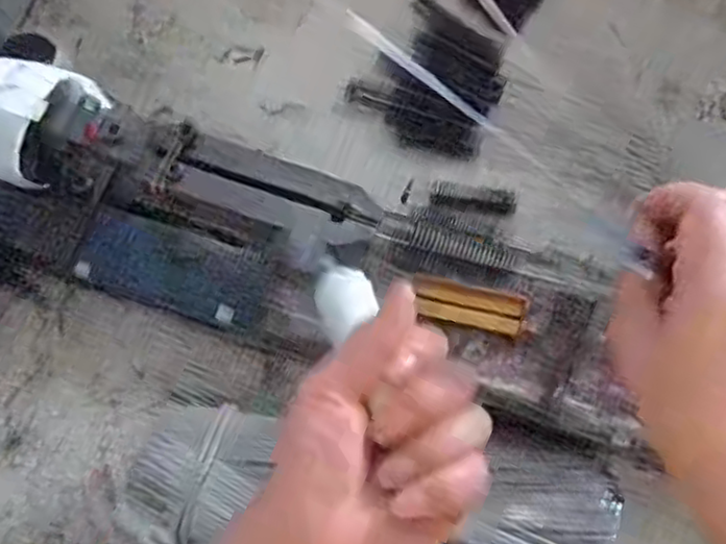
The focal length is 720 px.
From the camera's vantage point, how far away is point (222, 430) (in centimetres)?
43.0

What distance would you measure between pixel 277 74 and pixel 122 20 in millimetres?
131

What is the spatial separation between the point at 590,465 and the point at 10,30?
50.2 centimetres

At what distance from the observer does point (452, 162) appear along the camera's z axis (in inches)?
20.60

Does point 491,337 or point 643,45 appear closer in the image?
point 491,337

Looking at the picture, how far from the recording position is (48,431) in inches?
18.07

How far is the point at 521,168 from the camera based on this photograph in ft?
1.712

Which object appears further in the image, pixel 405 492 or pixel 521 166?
pixel 521 166

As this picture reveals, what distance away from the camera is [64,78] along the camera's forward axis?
14.25 inches

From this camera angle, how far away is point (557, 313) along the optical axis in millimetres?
448

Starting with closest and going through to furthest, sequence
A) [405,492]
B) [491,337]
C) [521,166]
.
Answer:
1. [405,492]
2. [491,337]
3. [521,166]

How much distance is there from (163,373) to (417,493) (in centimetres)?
24.6

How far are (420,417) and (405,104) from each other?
0.984 ft

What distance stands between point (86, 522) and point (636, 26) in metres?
0.530

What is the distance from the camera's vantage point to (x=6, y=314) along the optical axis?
47.3 cm

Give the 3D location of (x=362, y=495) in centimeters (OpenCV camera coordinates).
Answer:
(0.0, 8.9, 28.7)

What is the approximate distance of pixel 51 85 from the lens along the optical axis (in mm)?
355

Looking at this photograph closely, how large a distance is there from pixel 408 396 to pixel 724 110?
1.316 feet

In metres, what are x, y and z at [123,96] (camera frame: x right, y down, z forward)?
(-0.177, -0.130, 0.532)

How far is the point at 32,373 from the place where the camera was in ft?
1.544

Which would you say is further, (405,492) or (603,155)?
(603,155)

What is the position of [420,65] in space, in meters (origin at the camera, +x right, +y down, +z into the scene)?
(0.043, -0.154, 0.534)

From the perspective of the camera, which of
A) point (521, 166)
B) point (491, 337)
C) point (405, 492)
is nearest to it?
point (405, 492)
